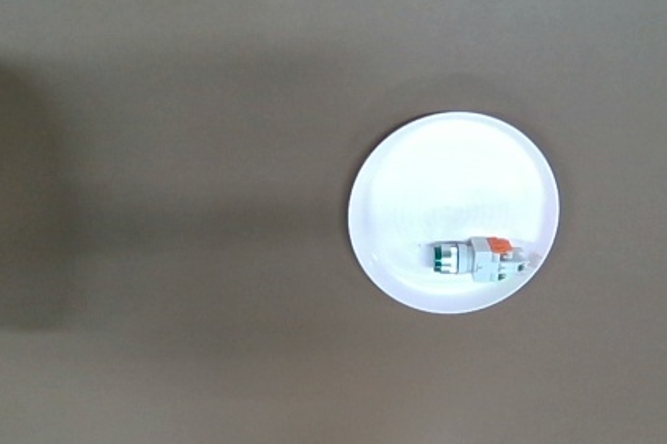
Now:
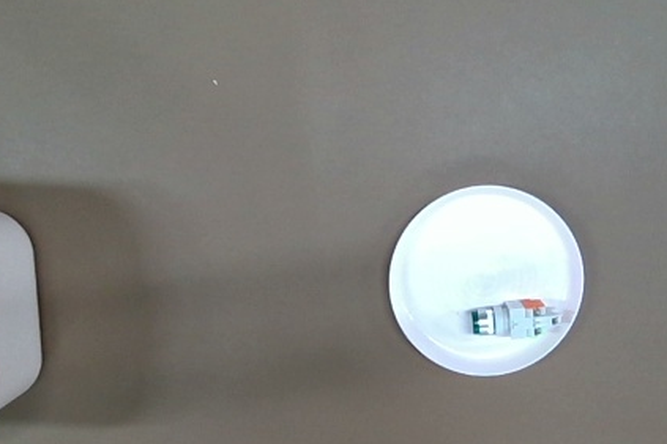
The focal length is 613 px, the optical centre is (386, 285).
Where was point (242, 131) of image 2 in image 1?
[183, 10]
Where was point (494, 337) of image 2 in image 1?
[456, 276]
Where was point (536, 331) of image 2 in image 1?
[501, 276]
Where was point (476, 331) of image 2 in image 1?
[438, 269]
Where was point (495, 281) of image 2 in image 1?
[464, 214]
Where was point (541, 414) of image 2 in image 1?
[492, 352]
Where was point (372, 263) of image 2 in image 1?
[331, 184]
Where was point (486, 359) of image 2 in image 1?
[447, 295]
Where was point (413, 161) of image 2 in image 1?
[388, 71]
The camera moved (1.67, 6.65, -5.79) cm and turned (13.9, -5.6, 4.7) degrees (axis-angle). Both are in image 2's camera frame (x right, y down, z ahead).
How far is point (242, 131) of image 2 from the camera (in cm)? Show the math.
Same point in image 1: (183, 10)
Lens distortion: small
Without the rotation = (183, 10) rotated by (-13.9, 5.6, -4.7) degrees = (245, 192)
Shift in y = 192 - 131 = 61 px
Pixels from centre = 192 - 285 = -93 px
Depth = (focal length · move down - pixels from centre · move ahead) / shift = (613 · 6.65 - (-93) · (-5.79)) / 61 = (4076.45 - 538.47) / 61 = 3537.98 / 61 = 58.0 cm
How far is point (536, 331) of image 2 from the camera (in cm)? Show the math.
Same point in image 1: (501, 276)
Lens distortion: small
Without the rotation = (501, 276) rotated by (-13.9, 5.6, -4.7) degrees = (573, 416)
Shift in y = 416 - 331 = 85 px
Pixels from centre = 416 - 285 = 131 px
Depth = (focal length · move down - pixels from centre · move ahead) / shift = (613 · 6.65 - 131 · (-5.79)) / 85 = (4076.45 - (-758.49)) / 85 = 4834.94 / 85 = 56.9 cm
